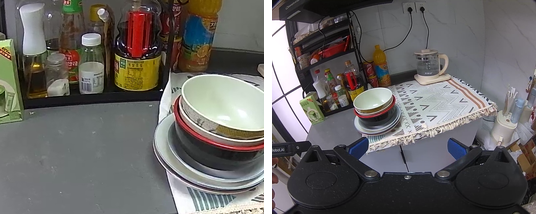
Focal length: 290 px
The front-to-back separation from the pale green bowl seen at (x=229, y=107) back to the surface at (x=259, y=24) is 32.2cm.
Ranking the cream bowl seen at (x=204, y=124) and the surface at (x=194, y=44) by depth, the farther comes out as the surface at (x=194, y=44).
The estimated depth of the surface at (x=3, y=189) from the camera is 41.3cm.
